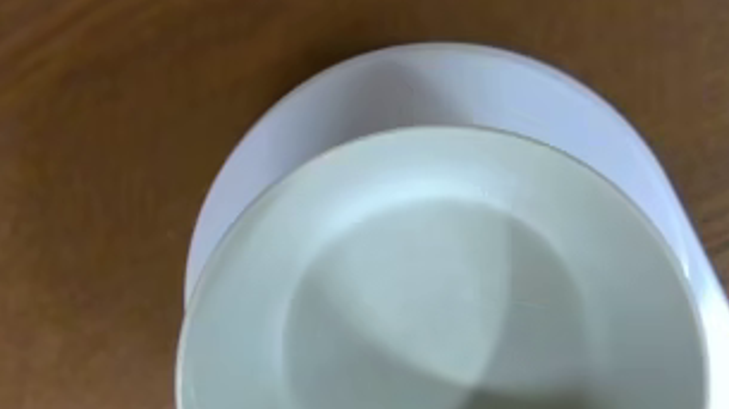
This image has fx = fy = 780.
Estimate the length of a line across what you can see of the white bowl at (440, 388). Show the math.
Actual span ≈ 11.8 cm
Edge pixels: (178, 383), (703, 383)
Span in the image = 703 - 178 = 525 px
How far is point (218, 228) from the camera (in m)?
0.217
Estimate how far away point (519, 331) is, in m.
0.217
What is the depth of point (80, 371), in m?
0.268
